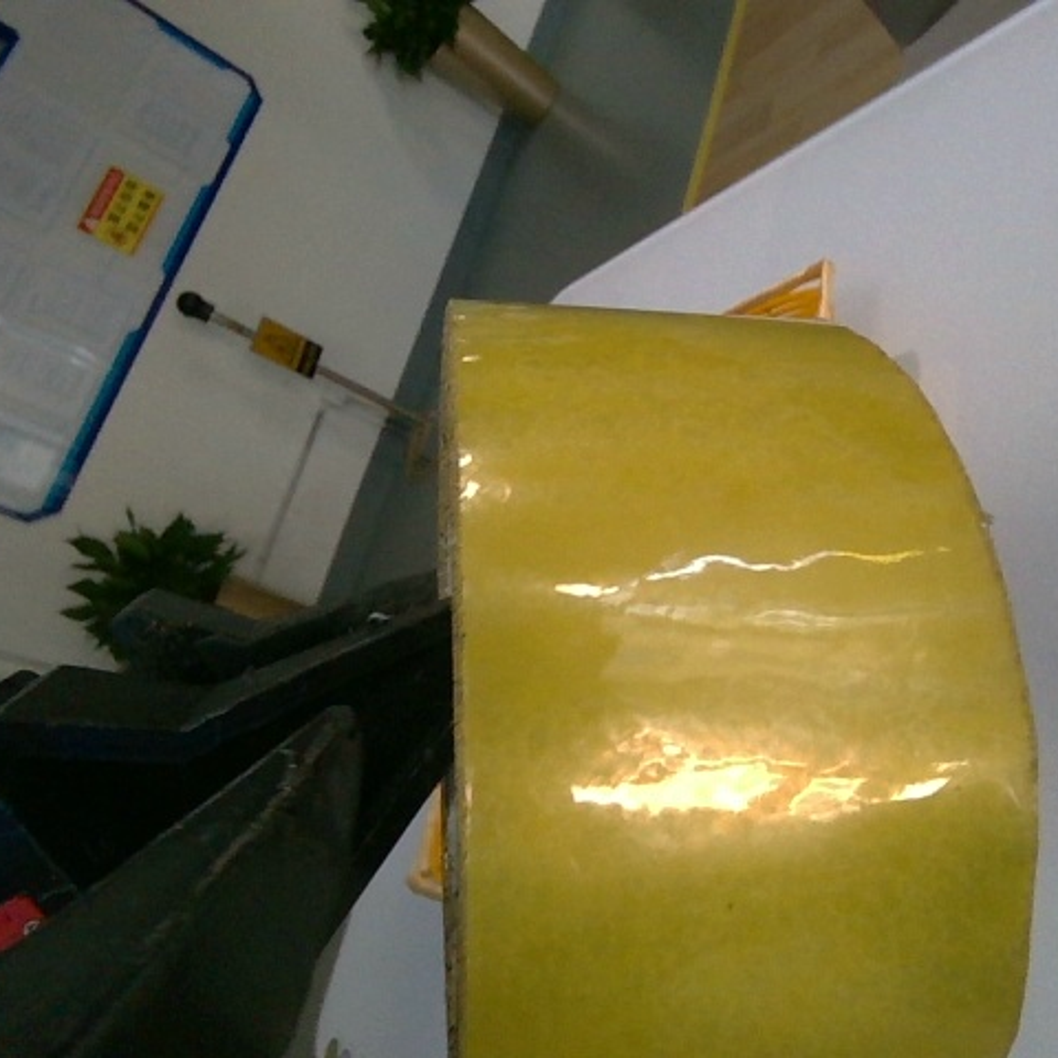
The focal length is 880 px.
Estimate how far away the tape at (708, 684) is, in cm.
8.5
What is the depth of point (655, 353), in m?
0.103
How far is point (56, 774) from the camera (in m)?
0.127
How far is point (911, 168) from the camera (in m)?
0.583
